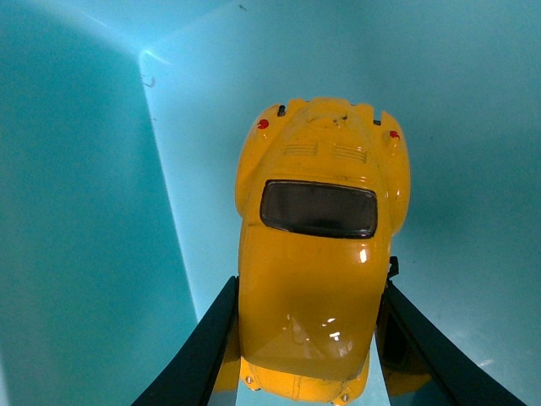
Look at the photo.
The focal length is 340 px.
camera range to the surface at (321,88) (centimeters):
17
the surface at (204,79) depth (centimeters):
19
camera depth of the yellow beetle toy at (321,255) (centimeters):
8
